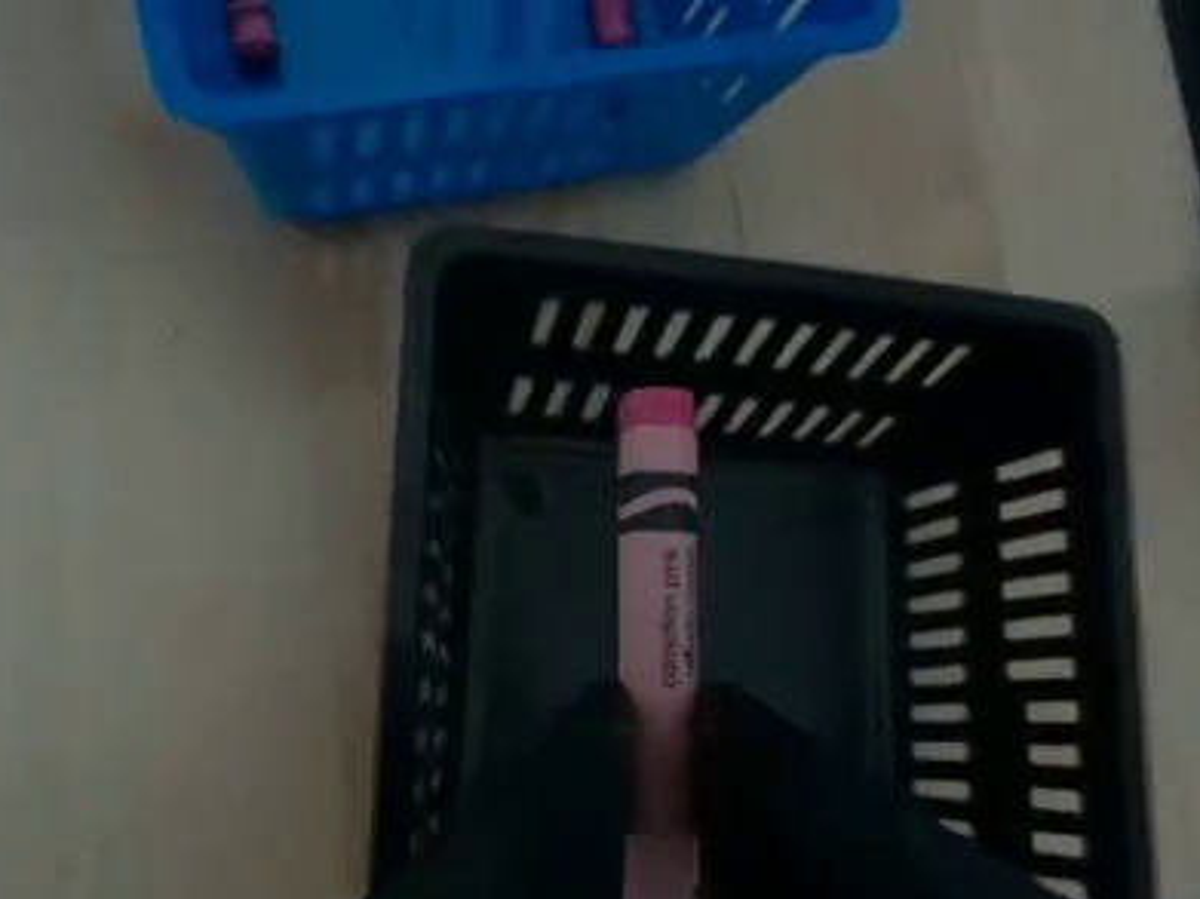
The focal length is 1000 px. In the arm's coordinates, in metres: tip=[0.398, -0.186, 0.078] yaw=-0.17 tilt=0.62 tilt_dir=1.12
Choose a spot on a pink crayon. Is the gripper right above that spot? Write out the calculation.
Pink crayon: pixel (658, 615)
Spot straight below the gripper: (551, 765)
Offset right in the image ≈ -0.003 m
Offset up in the image ≈ 0.013 m
Image right, in the arm's axes = (cos(yaw), sin(yaw)) = (cos(-0.17), sin(-0.17)) = (0.986, -0.169)
Image up, in the arm's axes = (-sin(yaw), cos(yaw)) = (0.169, 0.986)
Move = offset right * image right + offset up * image up = -0.003 * (0.986, -0.169) + 0.013 * (0.169, 0.986) = (-0.001, 0.013) m
Goal = tip + move = (0.398, -0.186) + (-0.001, 0.013) = (0.397, -0.173) m
Distance to move = sqrt((-0.001)^2 + 0.013^2) = 0.013 m
Lined up (within 0.02 m)? 0.013 < 0.02, so yes
